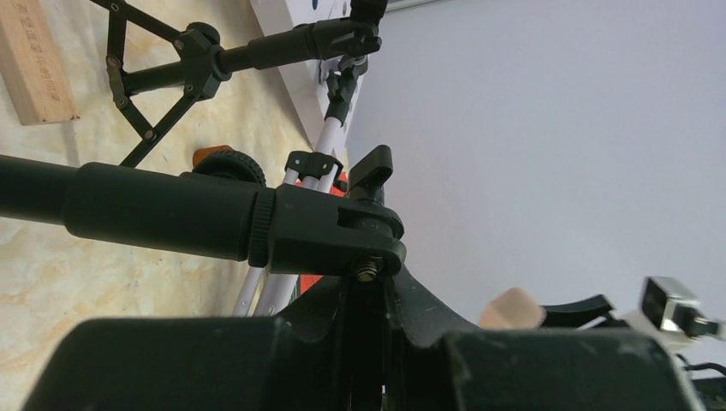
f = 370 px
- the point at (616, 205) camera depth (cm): 73.9
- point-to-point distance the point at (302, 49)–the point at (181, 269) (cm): 21.4
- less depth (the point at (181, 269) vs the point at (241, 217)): point at (241, 217)
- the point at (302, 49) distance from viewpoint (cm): 22.2
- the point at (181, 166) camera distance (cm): 32.9
